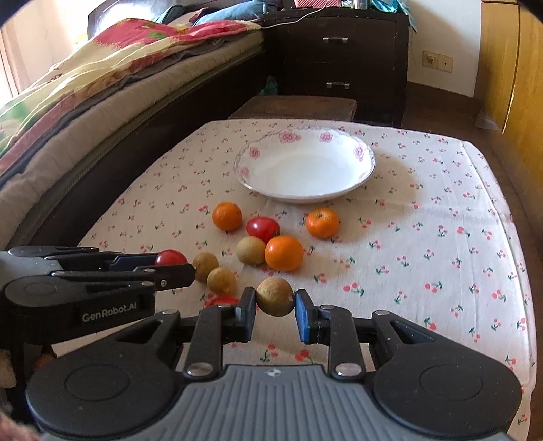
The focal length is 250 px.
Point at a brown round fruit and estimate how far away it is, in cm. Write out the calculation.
Position in the image: (275, 297)
Endpoints: (274, 276), (274, 316)
Size in pixels = 316 - 276 = 40 px
True size ≈ 2.2 cm
Distance = focal length · true size / size in pixels = 250 · 2.2 / 40 = 13.8 cm
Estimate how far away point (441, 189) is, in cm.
28.8
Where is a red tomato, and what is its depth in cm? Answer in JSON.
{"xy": [263, 228], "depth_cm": 25.8}
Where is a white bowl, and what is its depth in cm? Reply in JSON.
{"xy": [305, 166], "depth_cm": 35.0}
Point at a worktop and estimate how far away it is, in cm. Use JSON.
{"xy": [441, 210], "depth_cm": 26.0}
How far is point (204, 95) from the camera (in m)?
0.585
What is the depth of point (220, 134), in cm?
47.9
